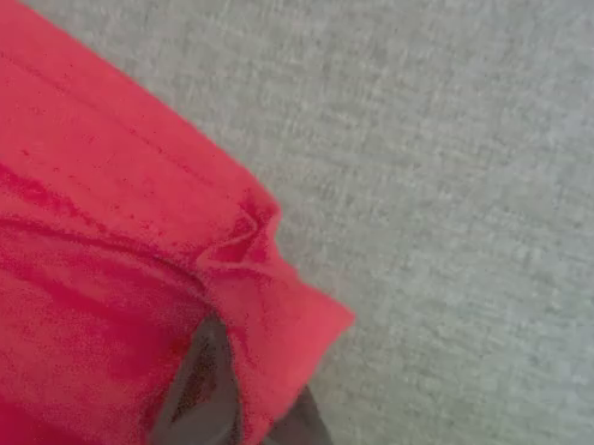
What's the camera depth reading for the point at (444,20) in centimetres? Tell me briefly. 11.9 cm from the camera.
depth from camera for the point at (249,228)
I need it in centimetres. Tell me briefly. Looks like 10.7 cm.
How far apart, point to point, are the point at (334,125) and the point at (249,228) in centimetres? Tell me briefly. Somewhere around 2.5 cm.
How far back from the lens is the point at (526,216) in centimetres? Tell me briefly. About 11.2 cm.
distance from the point at (444,20) to the point at (208,227) in centimetres? Tell me briefly. About 5.9 cm.
